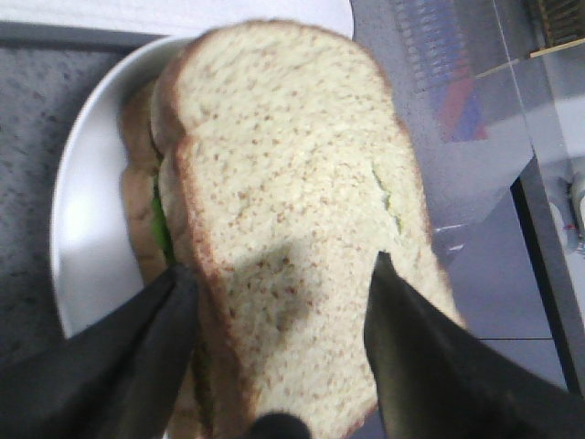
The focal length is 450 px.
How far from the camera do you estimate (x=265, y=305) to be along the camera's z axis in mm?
140

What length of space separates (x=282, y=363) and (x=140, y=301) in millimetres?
62

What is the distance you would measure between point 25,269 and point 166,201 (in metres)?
0.05

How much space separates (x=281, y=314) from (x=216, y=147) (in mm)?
56

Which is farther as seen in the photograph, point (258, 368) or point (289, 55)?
point (289, 55)

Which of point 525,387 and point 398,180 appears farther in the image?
point 398,180

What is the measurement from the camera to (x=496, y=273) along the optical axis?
99.0cm

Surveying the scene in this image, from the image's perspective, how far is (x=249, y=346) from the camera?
0.443ft

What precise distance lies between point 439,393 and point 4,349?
117 mm

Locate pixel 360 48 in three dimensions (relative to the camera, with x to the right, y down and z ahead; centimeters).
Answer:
(2.7, -6.0, 18.0)

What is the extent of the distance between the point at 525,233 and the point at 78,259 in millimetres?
974

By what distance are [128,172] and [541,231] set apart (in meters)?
0.96

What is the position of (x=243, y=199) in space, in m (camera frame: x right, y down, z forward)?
(-0.016, 0.000, 0.140)

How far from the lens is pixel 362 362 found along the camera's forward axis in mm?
159

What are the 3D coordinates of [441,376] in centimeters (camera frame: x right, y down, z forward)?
(2.6, 3.1, 8.0)

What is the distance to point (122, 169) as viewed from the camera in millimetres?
162

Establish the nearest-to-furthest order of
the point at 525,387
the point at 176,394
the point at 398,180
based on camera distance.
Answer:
the point at 525,387, the point at 176,394, the point at 398,180

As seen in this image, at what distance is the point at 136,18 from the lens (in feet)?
0.58

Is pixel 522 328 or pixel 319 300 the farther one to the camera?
pixel 522 328

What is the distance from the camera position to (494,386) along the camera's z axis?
6.9cm

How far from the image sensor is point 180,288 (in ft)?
0.34

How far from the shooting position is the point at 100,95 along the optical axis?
141mm

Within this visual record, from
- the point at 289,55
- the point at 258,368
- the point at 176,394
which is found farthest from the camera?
the point at 289,55
